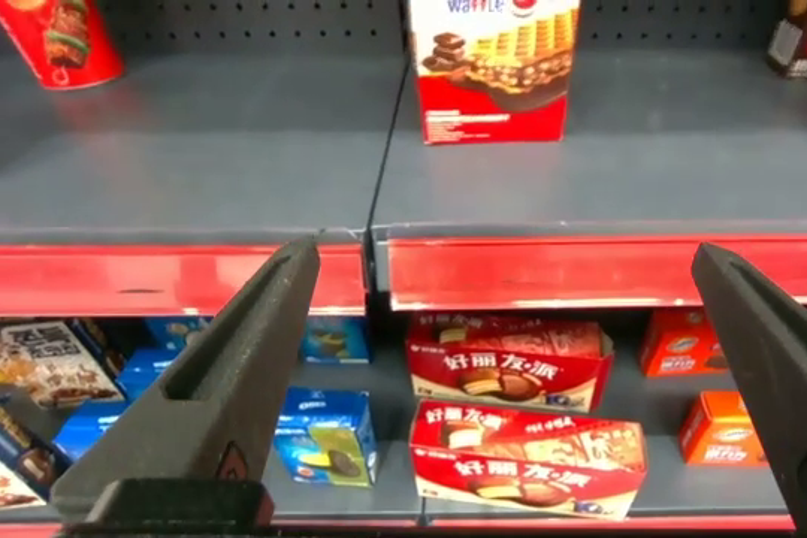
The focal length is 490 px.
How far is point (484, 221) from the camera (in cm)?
28.7
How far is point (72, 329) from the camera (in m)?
0.582
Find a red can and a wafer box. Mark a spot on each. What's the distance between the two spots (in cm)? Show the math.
Red can: at (56, 27), depth: about 39.3 cm
Wafer box: at (492, 45), depth: about 31.3 cm
Gap in the image plane: about 36.0 cm
Depth gap = 39.3 - 31.3 = 8.0 cm
Total distance = sqrt(gap in the image plane^2 + depth gap^2) = sqrt(36.0^2 + 8.0^2) = 36.9 cm
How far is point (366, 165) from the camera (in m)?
0.336
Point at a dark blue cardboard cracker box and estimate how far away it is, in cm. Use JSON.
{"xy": [325, 446], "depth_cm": 53.6}
